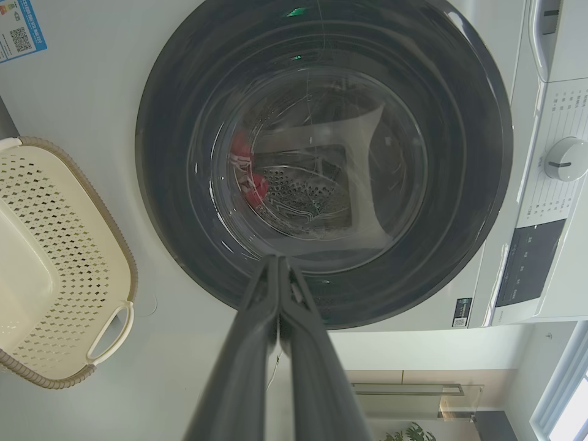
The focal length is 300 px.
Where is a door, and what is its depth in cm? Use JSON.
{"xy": [173, 201], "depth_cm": 38.1}
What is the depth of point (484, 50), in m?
0.275
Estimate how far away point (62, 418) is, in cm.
46.3
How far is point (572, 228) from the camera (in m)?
0.371
